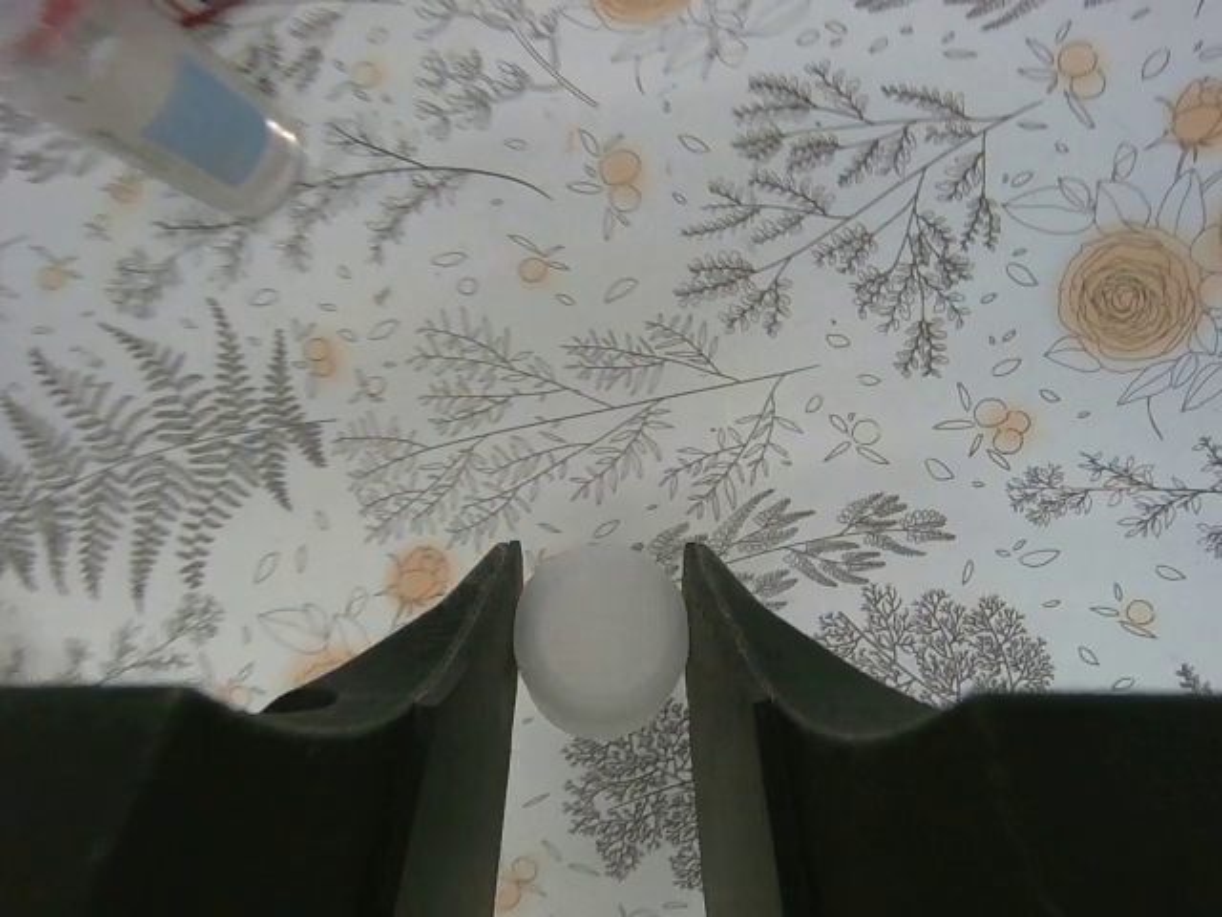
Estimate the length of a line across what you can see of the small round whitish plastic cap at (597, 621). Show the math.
Actual size ≈ 3.6 cm
Opposite edges: (581, 544), (623, 736)
Apparent size = √((623 − 581)² + (736 − 544)²) = 197 px
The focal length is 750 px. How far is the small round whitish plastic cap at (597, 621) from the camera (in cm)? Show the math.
Depth = focal length × actual size ÷ apparent size = 750 × 3.6 ÷ 197 = 13.7 cm
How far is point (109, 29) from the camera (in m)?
0.172
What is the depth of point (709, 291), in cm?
23.4
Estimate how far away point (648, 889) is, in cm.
23.6
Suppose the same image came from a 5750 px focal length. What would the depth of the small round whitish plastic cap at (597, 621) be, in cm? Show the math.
Depth = focal length × actual size ÷ apparent size = 5750 × 3.6 ÷ 197 = 105.1 cm
